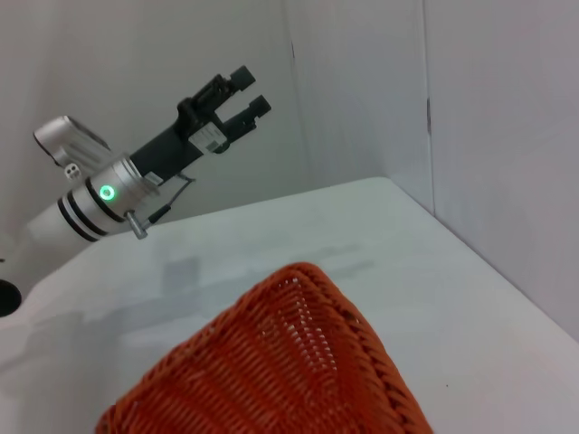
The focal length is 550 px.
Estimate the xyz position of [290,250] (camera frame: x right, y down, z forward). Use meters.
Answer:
(-0.007, 0.044, 0.763)

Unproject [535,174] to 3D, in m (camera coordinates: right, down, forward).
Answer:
(0.214, -0.040, 0.493)

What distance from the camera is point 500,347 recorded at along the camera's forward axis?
19.78 inches

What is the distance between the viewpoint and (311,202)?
89.7 cm

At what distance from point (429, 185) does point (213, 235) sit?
33.6cm

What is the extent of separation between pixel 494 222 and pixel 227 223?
1.426ft

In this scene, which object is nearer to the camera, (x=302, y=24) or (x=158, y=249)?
(x=158, y=249)

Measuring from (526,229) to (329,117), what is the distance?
2.292ft

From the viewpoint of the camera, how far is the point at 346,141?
1084 millimetres

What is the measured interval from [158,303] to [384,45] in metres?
0.47

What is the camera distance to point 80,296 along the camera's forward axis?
75.4 centimetres

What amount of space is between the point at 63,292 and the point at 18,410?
237 millimetres

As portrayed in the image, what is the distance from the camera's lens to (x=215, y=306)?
0.67 m

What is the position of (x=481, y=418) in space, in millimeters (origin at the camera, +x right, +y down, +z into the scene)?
(146, 157, 435)

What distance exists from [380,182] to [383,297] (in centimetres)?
34.2

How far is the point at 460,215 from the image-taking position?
668mm

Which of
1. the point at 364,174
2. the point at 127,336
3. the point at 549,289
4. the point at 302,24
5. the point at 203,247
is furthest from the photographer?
the point at 302,24

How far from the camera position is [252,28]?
1152 mm

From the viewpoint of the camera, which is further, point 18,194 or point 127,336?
point 18,194

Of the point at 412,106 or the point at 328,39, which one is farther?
the point at 328,39

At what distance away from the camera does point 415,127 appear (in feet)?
2.42

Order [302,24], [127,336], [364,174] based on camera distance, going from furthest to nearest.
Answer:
[302,24]
[364,174]
[127,336]

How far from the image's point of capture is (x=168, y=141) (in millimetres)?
572
